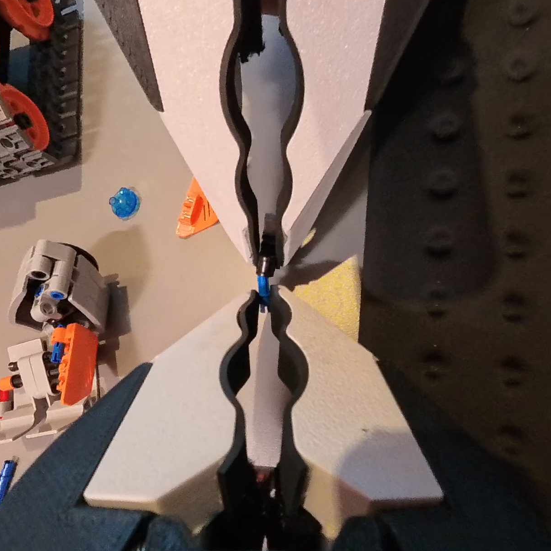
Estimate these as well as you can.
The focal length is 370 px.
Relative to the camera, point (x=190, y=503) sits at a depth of 0.060 meters.
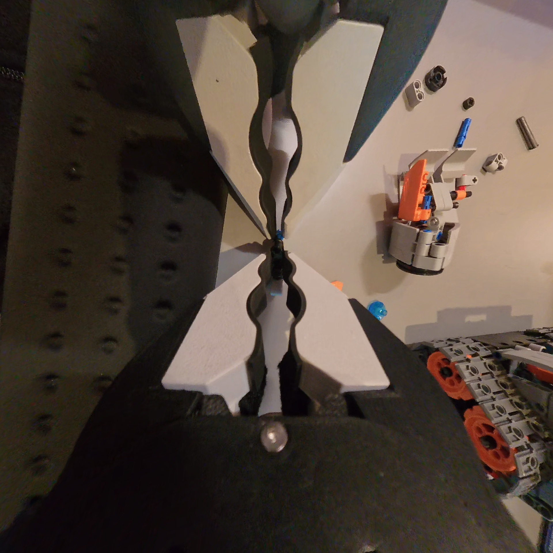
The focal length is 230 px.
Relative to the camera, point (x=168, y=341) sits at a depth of 0.076 meters.
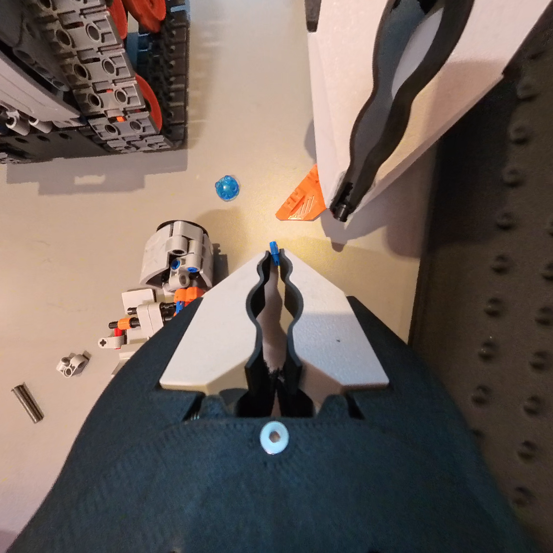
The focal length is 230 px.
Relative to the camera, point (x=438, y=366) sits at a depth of 0.120 meters.
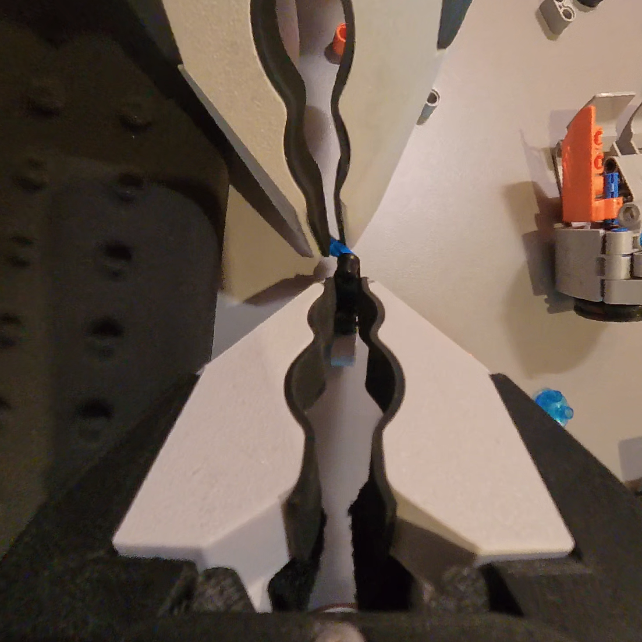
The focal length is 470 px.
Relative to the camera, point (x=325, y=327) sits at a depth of 0.128 meters.
